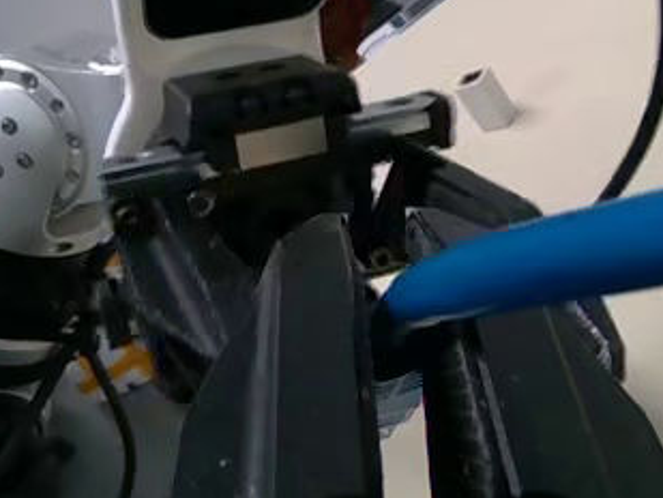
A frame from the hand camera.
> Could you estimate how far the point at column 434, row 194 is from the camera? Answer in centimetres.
17.4 cm
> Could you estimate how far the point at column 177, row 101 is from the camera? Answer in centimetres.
16.9 cm
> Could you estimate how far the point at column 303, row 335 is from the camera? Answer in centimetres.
7.1 cm
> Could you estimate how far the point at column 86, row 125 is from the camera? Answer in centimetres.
25.1 cm
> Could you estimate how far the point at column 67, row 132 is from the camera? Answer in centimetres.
25.2 cm
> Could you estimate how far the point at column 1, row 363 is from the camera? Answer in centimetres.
31.8 cm
